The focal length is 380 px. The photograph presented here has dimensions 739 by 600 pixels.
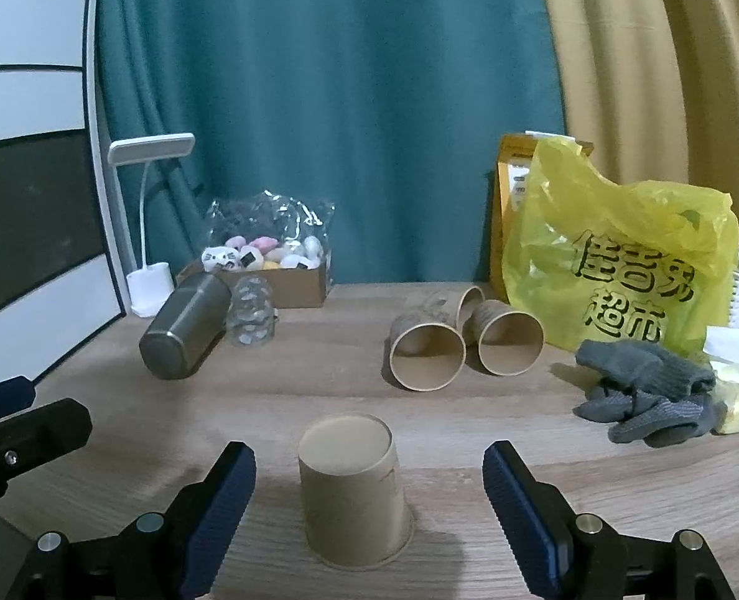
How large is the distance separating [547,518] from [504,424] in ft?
0.868

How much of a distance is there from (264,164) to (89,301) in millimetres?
400

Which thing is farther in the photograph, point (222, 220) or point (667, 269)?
point (222, 220)

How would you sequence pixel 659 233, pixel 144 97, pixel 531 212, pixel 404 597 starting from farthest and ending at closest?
pixel 144 97
pixel 531 212
pixel 659 233
pixel 404 597

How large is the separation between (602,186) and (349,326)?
0.371m

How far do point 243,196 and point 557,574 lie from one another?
27.33 inches

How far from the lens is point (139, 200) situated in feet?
2.137

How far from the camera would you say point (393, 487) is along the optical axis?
0.190 metres

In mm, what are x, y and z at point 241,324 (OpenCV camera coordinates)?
(-172, 30, 494)

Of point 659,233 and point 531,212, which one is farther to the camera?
point 531,212

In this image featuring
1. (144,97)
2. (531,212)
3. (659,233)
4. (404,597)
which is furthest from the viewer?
(144,97)

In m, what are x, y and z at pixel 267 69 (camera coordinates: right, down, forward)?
(-0.174, -0.406, 0.564)

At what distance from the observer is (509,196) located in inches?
21.34

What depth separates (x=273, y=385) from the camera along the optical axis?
40.0cm

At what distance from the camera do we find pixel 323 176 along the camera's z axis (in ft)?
2.150

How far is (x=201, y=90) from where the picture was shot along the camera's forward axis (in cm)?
58.4

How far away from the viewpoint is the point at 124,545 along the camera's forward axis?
57mm

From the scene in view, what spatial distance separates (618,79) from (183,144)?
0.753 metres

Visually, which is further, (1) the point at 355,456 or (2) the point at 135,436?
(2) the point at 135,436

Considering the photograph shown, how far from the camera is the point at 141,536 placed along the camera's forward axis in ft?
0.201

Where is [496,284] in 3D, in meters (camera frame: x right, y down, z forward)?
(0.209, -0.029, 0.613)

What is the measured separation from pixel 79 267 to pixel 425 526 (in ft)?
2.175

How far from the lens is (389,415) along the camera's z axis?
342mm
